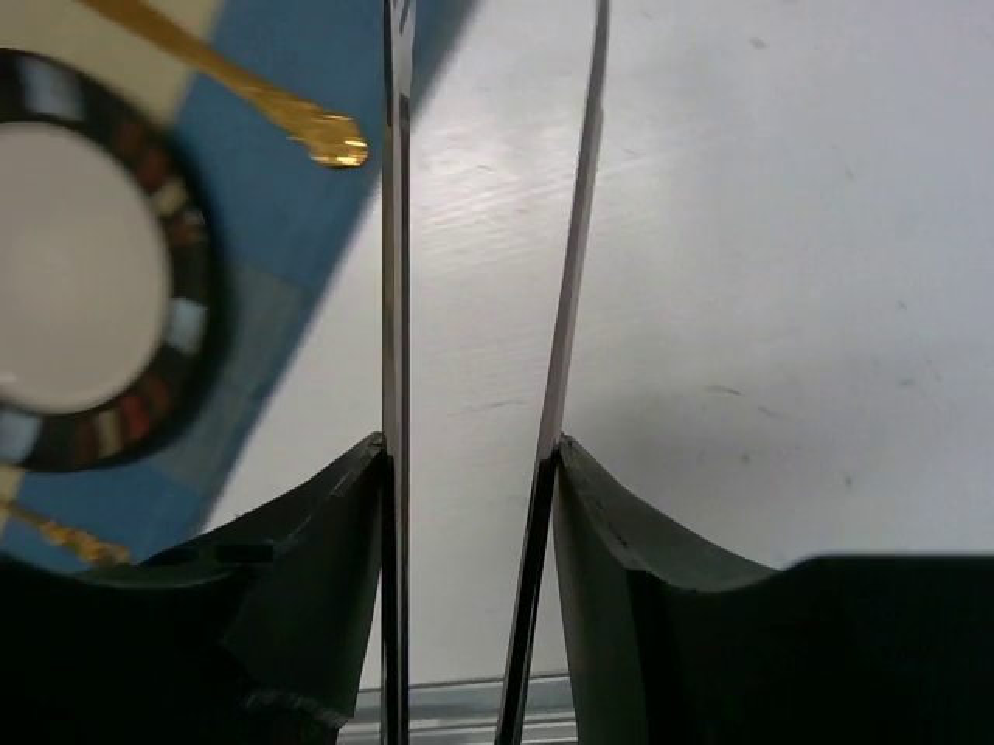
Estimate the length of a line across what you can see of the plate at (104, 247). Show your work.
Actual span ~ 19.6 cm
Opposite edges: (105, 89), (105, 460)
Span in pixels = 460 - 89 = 371 px
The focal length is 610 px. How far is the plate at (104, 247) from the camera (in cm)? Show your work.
Depth = focal length * actual span / span in pixels = 610 * 19.6 / 371 = 32.2 cm
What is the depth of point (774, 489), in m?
0.307
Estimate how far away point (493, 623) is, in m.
0.344
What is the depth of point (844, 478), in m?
0.301
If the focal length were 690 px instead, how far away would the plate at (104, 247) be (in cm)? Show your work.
Depth = focal length * actual span / span in pixels = 690 * 19.6 / 371 = 36.5 cm
